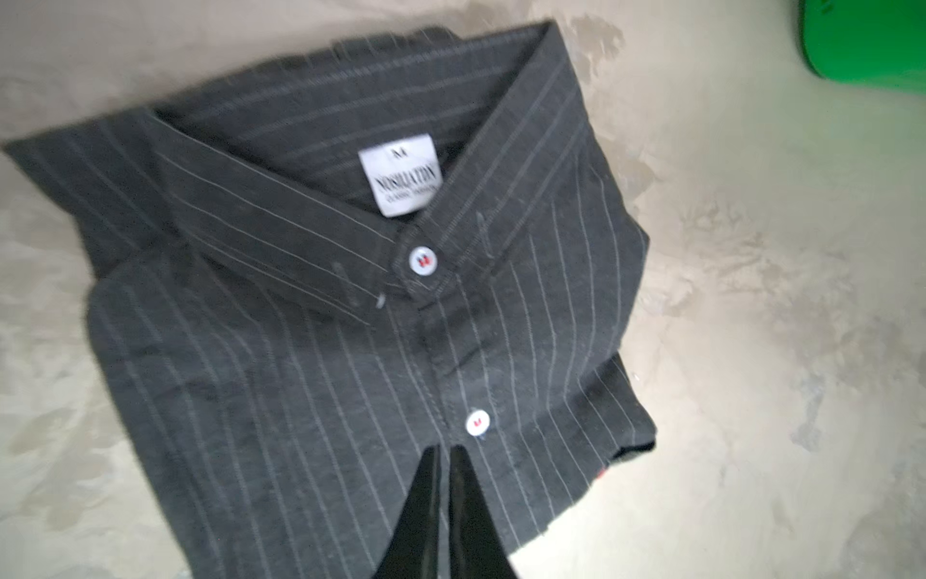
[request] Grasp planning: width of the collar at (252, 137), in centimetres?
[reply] about 13.7 centimetres
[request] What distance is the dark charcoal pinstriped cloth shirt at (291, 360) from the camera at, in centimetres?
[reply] about 15.1 centimetres
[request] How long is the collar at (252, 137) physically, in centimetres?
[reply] about 19.5 centimetres
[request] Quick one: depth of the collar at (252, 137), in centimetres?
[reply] about 14.2 centimetres
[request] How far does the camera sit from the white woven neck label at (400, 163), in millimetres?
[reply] about 155 millimetres
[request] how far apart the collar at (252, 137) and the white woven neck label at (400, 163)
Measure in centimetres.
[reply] about 6.5 centimetres
